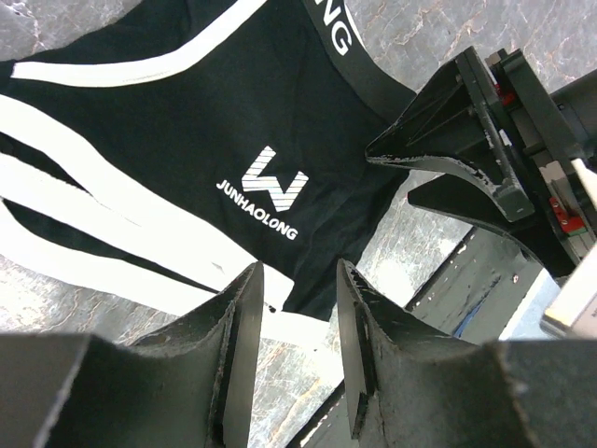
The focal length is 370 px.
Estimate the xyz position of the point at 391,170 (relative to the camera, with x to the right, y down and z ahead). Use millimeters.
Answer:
(64, -40, 268)

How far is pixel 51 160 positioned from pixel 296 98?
132 millimetres

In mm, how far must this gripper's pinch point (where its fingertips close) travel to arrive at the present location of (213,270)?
75

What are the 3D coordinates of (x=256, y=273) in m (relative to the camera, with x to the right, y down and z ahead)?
(-0.017, 0.017, 0.128)

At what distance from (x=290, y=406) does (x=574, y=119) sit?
228 millimetres

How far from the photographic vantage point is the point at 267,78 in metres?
0.209

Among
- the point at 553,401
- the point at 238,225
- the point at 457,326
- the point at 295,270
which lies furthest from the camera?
the point at 457,326

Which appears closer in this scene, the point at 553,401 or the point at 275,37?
the point at 553,401

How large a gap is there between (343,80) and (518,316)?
31.7 centimetres

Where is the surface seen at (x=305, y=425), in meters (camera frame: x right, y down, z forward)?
(0.001, 0.139, 0.253)

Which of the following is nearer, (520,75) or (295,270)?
(520,75)

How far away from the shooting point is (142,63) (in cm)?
17.4

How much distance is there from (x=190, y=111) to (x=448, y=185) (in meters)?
0.175

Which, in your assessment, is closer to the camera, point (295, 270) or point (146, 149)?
point (146, 149)

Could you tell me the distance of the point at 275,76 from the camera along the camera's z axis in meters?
0.212

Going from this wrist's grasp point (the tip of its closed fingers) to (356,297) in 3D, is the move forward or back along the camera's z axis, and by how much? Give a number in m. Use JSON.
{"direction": "back", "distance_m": 0.047}

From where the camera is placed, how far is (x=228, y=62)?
0.196 meters

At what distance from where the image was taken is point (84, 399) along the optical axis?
34 millimetres

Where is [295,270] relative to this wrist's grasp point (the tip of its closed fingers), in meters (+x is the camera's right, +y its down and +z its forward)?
(-0.004, 0.009, 0.081)

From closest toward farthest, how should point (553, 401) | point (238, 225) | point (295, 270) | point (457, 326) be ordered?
point (553, 401) < point (238, 225) < point (295, 270) < point (457, 326)

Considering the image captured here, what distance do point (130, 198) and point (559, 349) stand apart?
187 mm

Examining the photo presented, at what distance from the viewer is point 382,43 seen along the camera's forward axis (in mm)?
271

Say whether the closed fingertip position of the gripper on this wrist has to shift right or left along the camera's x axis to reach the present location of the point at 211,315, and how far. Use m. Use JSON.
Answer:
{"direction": "left", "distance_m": 0.021}

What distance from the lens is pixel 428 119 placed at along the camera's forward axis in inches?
8.01

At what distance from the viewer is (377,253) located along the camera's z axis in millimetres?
279

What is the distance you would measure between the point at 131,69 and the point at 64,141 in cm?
4.5

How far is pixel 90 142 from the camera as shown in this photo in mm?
168
